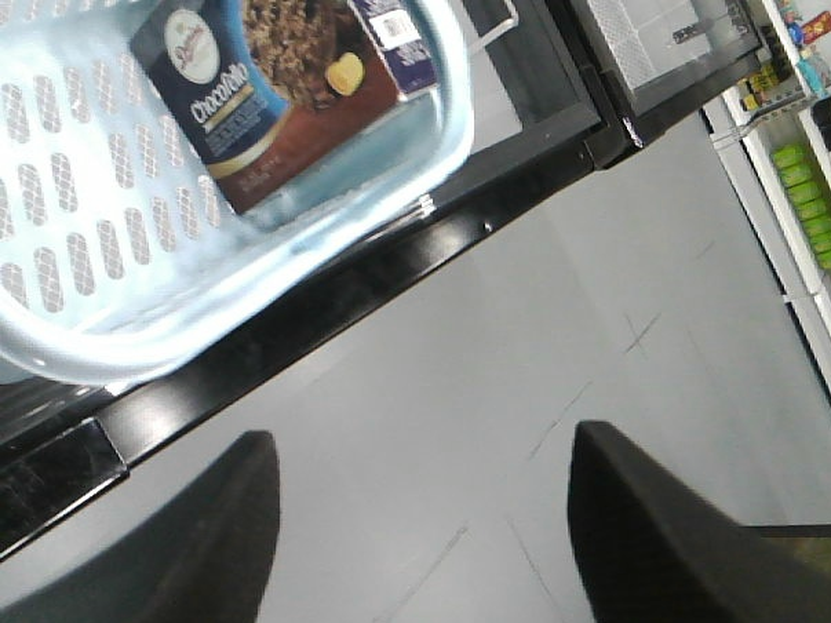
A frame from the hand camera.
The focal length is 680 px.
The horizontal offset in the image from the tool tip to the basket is 6.2in to the left.
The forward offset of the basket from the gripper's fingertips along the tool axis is 10.2in.
